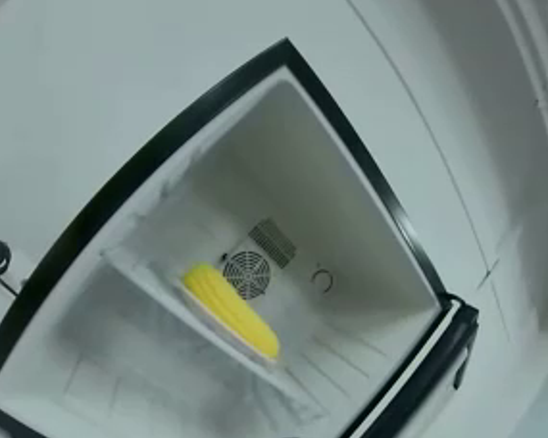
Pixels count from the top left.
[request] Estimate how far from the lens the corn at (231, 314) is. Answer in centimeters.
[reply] about 32.7 centimeters
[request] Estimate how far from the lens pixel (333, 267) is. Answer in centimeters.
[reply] about 52.2 centimeters
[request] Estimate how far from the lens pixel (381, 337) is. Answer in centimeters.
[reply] about 38.1 centimeters
